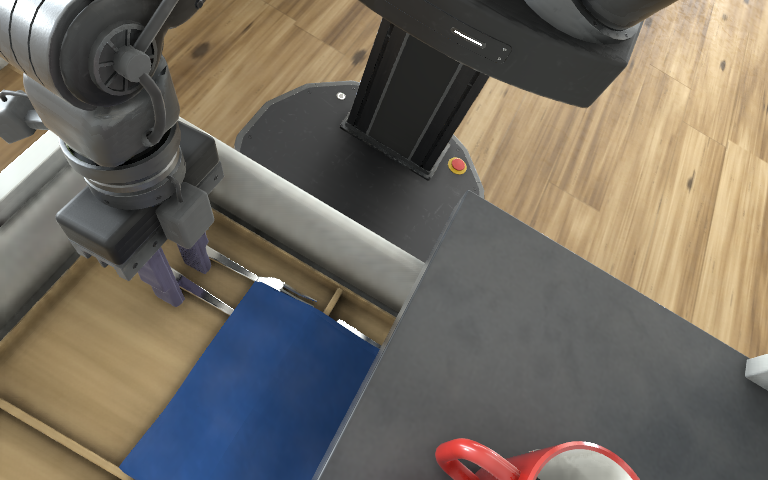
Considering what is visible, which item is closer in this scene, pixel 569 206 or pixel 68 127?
pixel 68 127

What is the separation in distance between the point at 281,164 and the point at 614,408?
93.2cm

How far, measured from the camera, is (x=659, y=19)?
2286 mm

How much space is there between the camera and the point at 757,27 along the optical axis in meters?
2.462

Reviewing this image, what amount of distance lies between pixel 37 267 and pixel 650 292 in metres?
1.608

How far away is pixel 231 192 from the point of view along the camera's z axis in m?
0.549

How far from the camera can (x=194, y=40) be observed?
161.2 cm

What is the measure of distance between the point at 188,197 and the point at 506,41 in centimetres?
40.2

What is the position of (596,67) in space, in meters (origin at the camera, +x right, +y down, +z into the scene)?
(0.237, -0.192, 0.628)

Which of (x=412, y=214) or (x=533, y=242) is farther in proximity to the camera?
(x=412, y=214)

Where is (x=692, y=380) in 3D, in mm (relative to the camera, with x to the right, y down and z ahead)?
(251, 114, 458)

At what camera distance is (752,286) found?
70.28 inches

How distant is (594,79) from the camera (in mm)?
644

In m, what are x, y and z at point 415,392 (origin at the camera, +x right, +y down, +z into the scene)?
(0.022, 0.106, 0.391)

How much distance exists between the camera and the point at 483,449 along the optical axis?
1.002ft

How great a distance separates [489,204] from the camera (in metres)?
0.480

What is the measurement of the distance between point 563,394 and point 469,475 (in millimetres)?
112

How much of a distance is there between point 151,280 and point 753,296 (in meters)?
1.883

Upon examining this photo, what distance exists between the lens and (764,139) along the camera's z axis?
2.131 metres

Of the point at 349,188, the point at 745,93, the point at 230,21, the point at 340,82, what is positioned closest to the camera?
the point at 349,188

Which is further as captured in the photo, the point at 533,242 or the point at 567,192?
the point at 567,192

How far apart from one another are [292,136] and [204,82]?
1.531 feet

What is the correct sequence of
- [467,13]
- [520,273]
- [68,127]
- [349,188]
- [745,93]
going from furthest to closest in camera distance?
1. [745,93]
2. [349,188]
3. [467,13]
4. [520,273]
5. [68,127]
